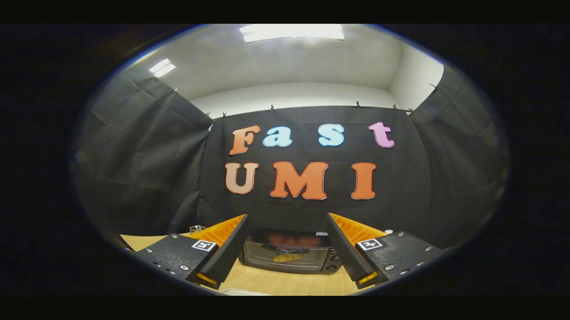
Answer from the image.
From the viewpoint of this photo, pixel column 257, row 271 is fourteen inches away.
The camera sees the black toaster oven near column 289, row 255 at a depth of fourteen inches.
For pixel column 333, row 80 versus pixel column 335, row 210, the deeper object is pixel column 333, row 80.
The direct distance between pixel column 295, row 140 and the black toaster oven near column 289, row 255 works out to thirty-four inches.
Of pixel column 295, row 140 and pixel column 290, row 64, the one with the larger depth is pixel column 290, row 64.
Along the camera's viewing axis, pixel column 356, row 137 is thirty-seven inches out.
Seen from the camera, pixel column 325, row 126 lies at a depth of forty inches.
